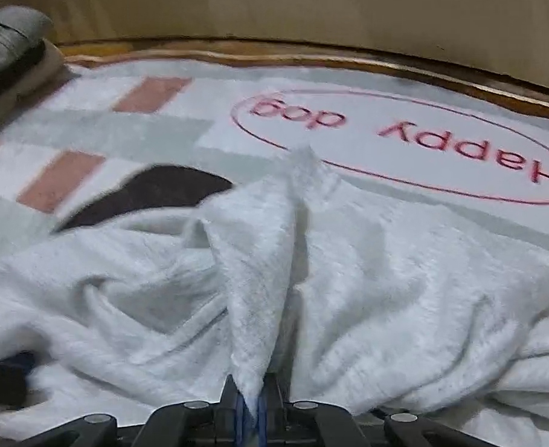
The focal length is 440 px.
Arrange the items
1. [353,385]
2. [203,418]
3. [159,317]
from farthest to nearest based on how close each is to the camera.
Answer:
[159,317] > [353,385] > [203,418]

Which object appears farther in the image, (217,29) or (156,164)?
(217,29)

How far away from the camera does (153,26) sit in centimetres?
53.8

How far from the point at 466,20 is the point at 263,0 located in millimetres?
205

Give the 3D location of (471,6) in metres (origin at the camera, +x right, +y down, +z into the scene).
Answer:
(0.162, -0.184, 0.317)

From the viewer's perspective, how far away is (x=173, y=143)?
34.7 centimetres

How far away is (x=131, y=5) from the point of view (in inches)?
20.77

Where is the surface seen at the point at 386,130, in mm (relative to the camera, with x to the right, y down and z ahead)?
(79, -66, 307)

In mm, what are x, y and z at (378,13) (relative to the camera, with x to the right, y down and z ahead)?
(95, -193, 372)

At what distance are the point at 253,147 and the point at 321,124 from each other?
0.171 feet

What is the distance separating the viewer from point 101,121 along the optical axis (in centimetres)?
40.8

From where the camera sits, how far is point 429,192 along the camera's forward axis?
0.256 metres

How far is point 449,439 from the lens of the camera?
0.252 feet

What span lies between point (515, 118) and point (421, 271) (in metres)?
0.223

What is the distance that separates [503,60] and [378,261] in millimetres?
287

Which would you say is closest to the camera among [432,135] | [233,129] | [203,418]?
[203,418]

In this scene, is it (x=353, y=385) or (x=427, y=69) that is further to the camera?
(x=427, y=69)

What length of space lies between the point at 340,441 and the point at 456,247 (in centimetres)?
10.3

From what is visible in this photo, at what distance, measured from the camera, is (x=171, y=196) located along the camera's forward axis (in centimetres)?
29.9

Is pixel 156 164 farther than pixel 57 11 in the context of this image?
No

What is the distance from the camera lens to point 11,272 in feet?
0.683

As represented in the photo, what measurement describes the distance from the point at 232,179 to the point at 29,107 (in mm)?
368

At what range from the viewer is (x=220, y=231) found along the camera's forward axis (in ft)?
0.532
